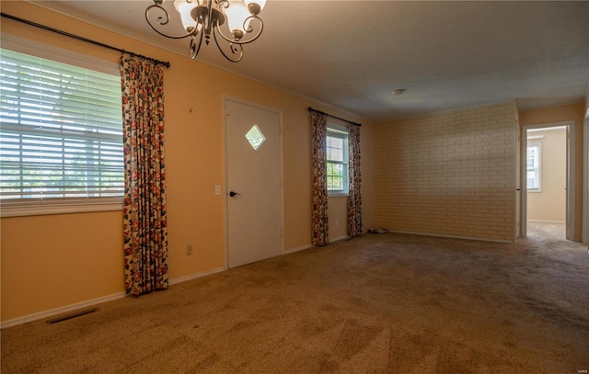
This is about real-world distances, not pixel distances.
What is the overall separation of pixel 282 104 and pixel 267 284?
2.72 m

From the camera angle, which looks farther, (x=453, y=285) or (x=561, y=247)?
(x=561, y=247)

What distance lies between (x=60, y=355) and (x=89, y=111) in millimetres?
1954

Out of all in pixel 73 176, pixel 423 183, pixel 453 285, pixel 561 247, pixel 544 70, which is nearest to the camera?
pixel 73 176

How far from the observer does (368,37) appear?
2934mm

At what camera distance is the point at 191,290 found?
116 inches

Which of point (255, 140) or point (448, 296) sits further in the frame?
point (255, 140)

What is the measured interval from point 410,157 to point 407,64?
123 inches

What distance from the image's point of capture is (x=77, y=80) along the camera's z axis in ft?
8.41

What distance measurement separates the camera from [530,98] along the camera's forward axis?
5.04 meters

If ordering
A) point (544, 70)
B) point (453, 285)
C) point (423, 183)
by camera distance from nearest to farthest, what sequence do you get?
point (453, 285)
point (544, 70)
point (423, 183)

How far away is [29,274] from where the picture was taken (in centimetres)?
231

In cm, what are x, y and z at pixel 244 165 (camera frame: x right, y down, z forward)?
(-68, -29, 393)

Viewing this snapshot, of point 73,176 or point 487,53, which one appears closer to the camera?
point 73,176

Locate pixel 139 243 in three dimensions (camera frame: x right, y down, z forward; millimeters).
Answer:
(-1491, 549, 2795)

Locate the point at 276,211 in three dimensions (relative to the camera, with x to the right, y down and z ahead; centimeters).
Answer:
(-27, 38, 440)

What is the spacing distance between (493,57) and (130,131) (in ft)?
13.3

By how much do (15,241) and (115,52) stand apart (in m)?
1.83

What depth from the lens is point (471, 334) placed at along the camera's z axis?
2.06m

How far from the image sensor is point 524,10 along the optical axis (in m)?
2.46

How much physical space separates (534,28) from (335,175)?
11.5ft

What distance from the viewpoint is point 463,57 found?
134 inches

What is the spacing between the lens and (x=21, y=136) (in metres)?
2.30
